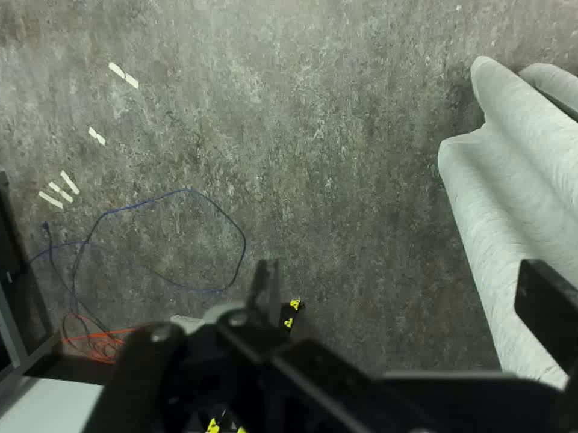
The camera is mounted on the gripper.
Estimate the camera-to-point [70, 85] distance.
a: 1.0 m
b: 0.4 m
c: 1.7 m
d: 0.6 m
c: 1.7 m

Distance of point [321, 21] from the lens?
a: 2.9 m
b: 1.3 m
b: 1.3 m

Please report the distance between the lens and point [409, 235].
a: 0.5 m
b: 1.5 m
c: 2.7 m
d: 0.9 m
b: 1.5 m

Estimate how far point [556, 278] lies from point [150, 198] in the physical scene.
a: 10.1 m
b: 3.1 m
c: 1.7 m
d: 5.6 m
c: 1.7 m

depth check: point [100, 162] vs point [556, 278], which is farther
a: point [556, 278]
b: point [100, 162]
b: point [100, 162]

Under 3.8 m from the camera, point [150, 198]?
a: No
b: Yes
b: Yes

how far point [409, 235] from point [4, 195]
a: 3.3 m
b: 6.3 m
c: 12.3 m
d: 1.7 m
d: 1.7 m

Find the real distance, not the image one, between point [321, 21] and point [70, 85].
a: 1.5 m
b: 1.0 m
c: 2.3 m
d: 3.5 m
b: 1.0 m

